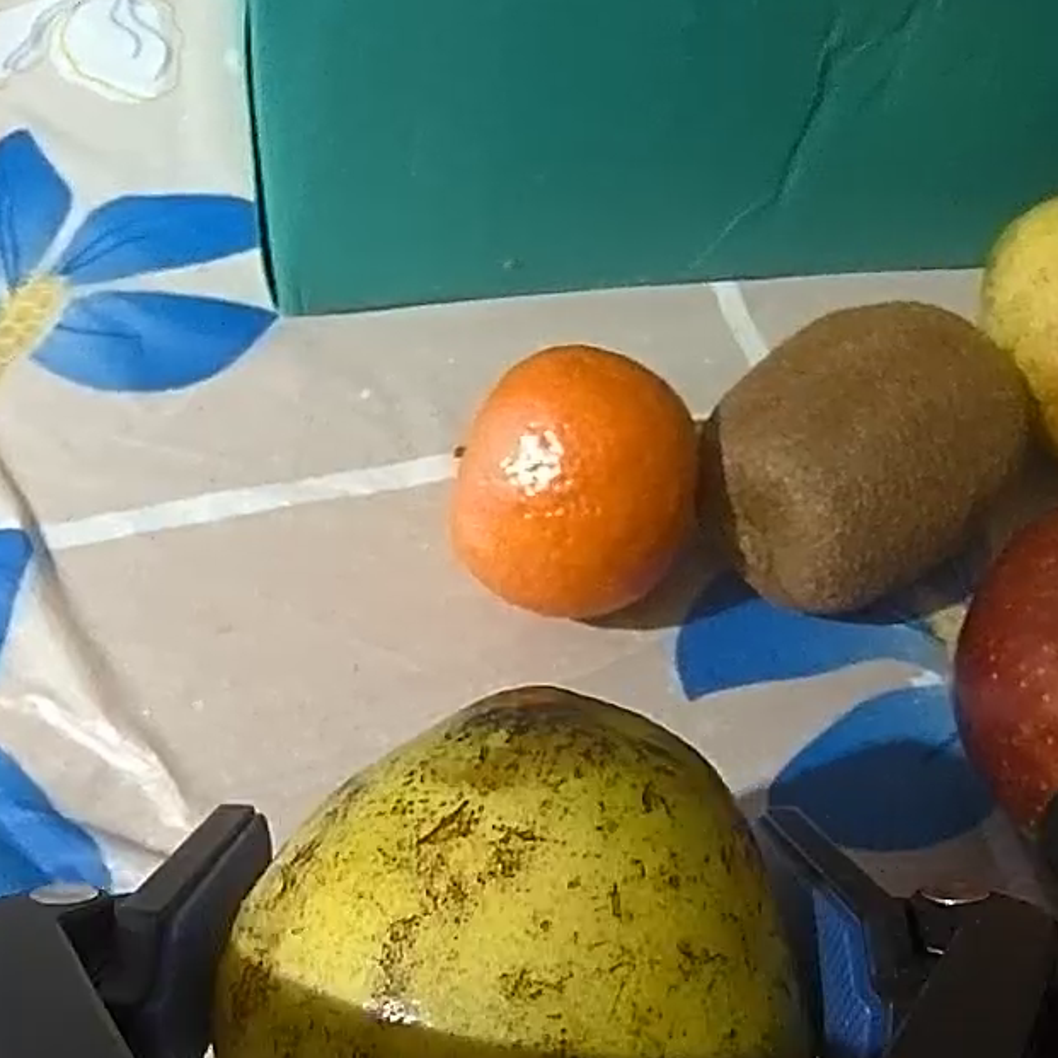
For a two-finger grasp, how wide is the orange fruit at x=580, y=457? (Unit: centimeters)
Close to 3.7 centimeters.
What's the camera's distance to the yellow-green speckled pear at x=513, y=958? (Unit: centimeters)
About 9.5 centimeters.
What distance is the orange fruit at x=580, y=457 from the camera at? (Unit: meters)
I'd say 0.189 meters.
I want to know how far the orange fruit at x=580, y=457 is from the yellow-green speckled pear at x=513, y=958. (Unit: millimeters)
Roughly 104 millimeters.
